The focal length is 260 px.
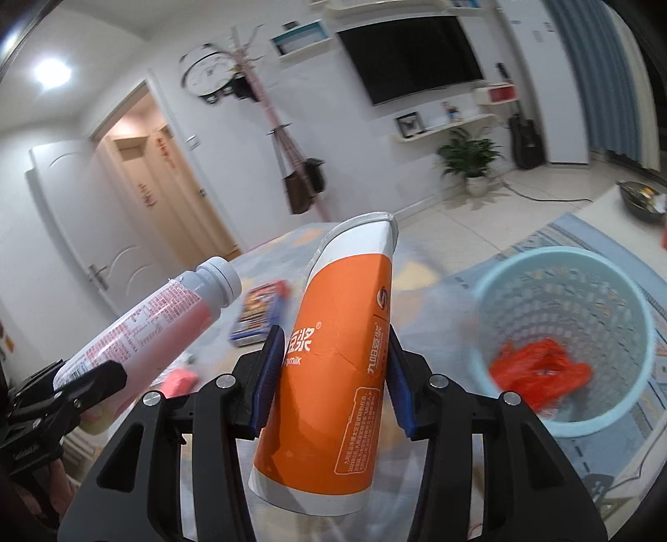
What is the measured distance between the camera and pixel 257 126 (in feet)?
4.95

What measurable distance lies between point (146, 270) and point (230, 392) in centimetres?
223.0

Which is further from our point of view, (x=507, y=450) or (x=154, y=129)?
(x=154, y=129)

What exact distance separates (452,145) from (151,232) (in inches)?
107.60

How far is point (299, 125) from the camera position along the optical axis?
155.0 cm

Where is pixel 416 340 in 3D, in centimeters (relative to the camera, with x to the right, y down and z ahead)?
(6.6, 5.5, 19.3)

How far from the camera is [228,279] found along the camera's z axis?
18.1cm

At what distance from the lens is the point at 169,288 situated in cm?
15.2

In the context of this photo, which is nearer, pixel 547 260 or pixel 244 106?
pixel 547 260

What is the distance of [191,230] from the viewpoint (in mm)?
3062

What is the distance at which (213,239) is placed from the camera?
3.26 metres

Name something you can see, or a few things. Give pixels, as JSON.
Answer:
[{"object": "door", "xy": [96, 225]}, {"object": "light blue basket", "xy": [625, 300]}]

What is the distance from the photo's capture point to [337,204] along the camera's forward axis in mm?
1855

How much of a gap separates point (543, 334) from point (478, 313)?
27.6 cm

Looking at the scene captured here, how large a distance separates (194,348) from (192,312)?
22.7 cm

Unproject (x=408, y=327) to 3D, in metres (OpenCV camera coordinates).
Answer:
(0.063, 0.047, 0.207)

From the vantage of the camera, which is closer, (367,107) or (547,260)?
(547,260)

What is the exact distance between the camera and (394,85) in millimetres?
1416
